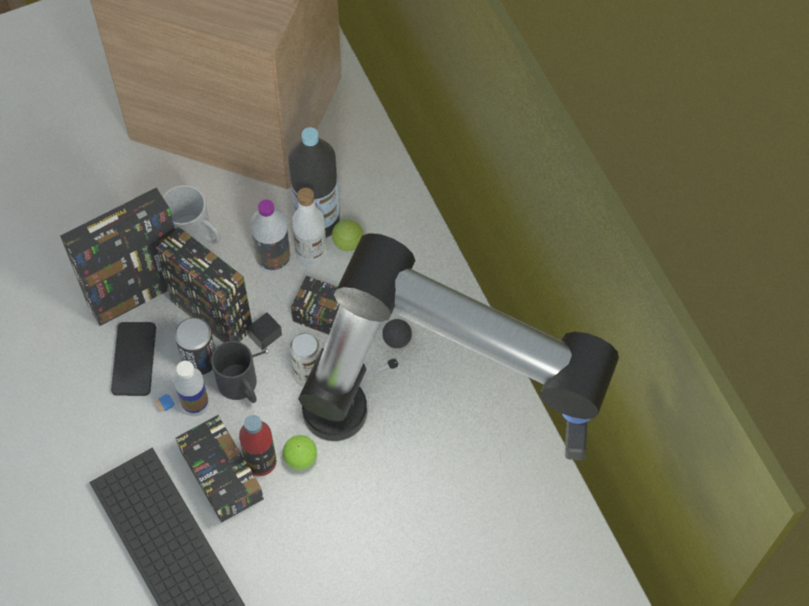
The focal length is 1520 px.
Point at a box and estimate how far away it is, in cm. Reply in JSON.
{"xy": [121, 256], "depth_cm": 276.6}
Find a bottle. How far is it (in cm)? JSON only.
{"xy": [270, 238], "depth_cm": 285.8}
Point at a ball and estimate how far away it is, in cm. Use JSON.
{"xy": [396, 333], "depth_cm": 286.6}
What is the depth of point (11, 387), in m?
2.869
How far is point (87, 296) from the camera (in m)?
2.830
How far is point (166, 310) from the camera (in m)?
2.945
